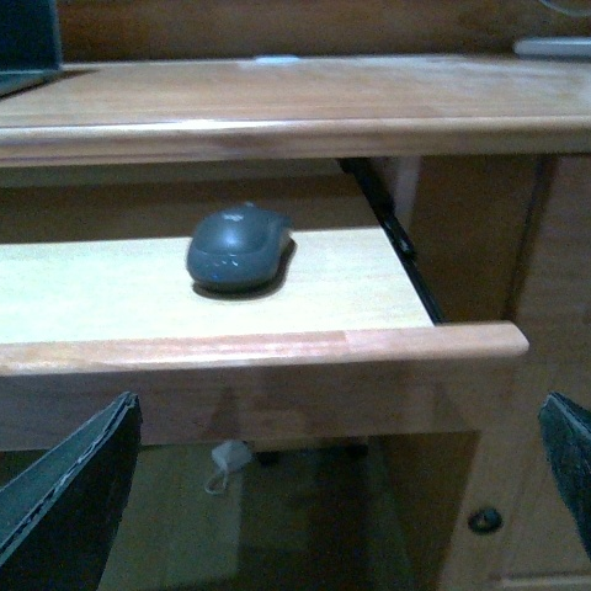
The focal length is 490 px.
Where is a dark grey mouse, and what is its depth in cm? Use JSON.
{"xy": [239, 243], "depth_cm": 27.6}
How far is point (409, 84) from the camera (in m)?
0.466
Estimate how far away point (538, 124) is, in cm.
33.7
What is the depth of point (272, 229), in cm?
29.3
